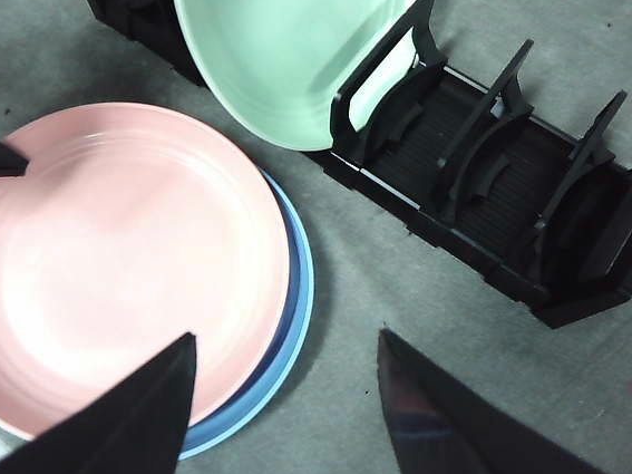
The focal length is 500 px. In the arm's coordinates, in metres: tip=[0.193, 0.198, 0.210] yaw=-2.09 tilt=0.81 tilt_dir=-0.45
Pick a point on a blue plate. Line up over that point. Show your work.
Blue plate: pixel (271, 373)
Spot straight below the gripper: (306, 412)
Offset right in the picture ≈ -0.019 m
Offset up in the picture ≈ 0.019 m
Picture right, in the arm's axes = (cos(yaw), sin(yaw)) = (cos(-2.09), sin(-2.09)) = (-0.496, -0.868)
Picture up, in the arm's axes = (-sin(yaw), cos(yaw)) = (0.868, -0.496)
Move = offset right × picture right + offset up × picture up = -0.019 × (-0.496, -0.868) + 0.019 × (0.868, -0.496) = (0.026, 0.007) m
Target = tip + move = (0.193, 0.198) + (0.026, 0.007) = (0.219, 0.205) m
Length of the move = √(0.026² + 0.007²) = 0.027 m
Lined up before moving (within 0.02 m)? 0.027 ≥ 0.02, so no
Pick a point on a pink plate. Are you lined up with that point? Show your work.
Pink plate: pixel (137, 234)
Spot straight below the gripper: (306, 412)
Offset right in the picture ≈ -0.106 m
Offset up in the picture ≈ 0.105 m
Picture right, in the arm's axes = (cos(yaw), sin(yaw)) = (cos(-2.09), sin(-2.09)) = (-0.496, -0.868)
Picture up, in the arm's axes = (-sin(yaw), cos(yaw)) = (0.868, -0.496)
Move = offset right × picture right + offset up × picture up = -0.106 × (-0.496, -0.868) + 0.105 × (0.868, -0.496) = (0.144, 0.040) m
Target = tip + move = (0.193, 0.198) + (0.144, 0.040) = (0.337, 0.238) m
Length of the move = √(0.144² + 0.040²) = 0.149 m
Lined up (within 0.02 m)? 0.149 ≥ 0.02, so no
